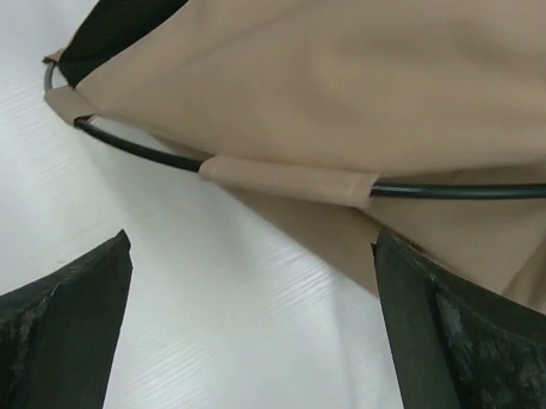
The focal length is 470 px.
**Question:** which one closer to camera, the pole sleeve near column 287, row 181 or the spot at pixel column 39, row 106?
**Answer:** pole sleeve near column 287, row 181

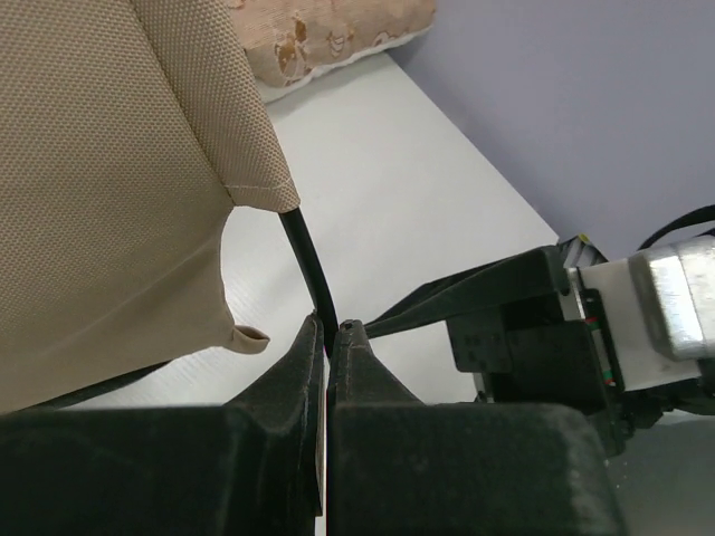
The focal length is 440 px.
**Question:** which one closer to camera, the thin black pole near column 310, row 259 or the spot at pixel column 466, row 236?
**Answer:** thin black pole near column 310, row 259

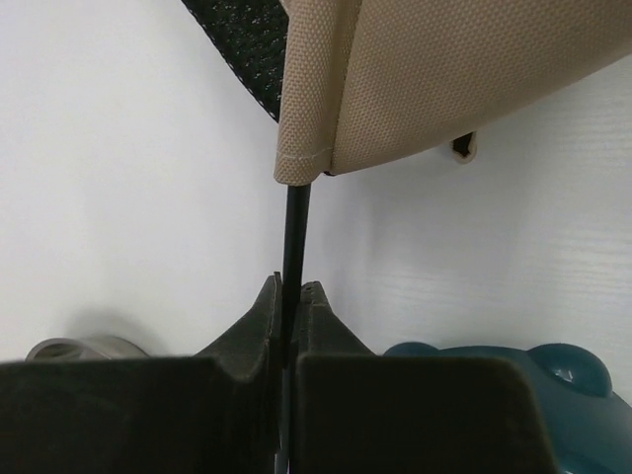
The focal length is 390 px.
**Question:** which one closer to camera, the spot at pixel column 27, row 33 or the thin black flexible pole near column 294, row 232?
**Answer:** thin black flexible pole near column 294, row 232

